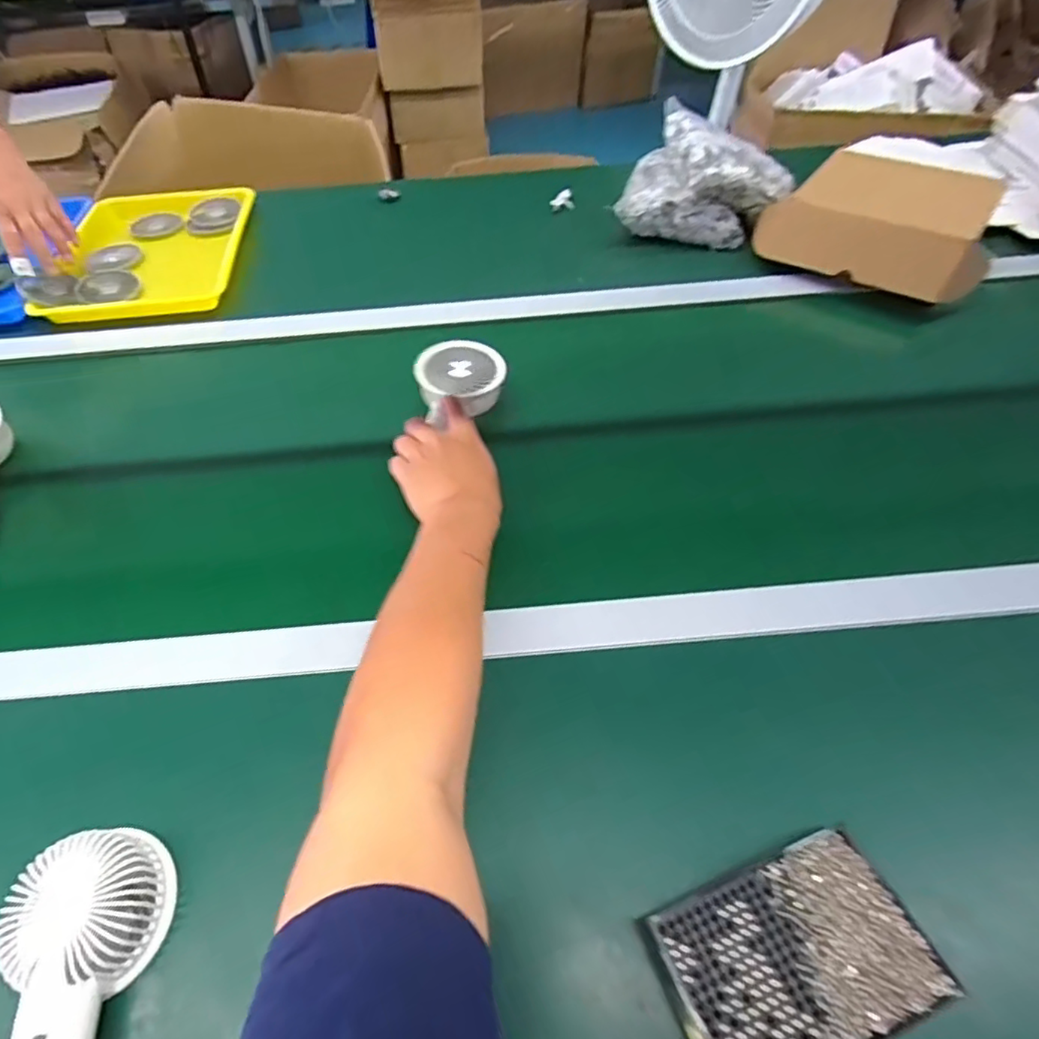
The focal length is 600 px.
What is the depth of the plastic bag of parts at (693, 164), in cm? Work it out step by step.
Endpoints: (663, 109), (795, 187)
Actual size ≈ 20.6 cm
Apparent size = √((795 - 663)² + (187 - 109)²) = 153 px
Distance from the camera = focal length × actual size / apparent size = 600 × 20.6 / 153 = 80.8 cm
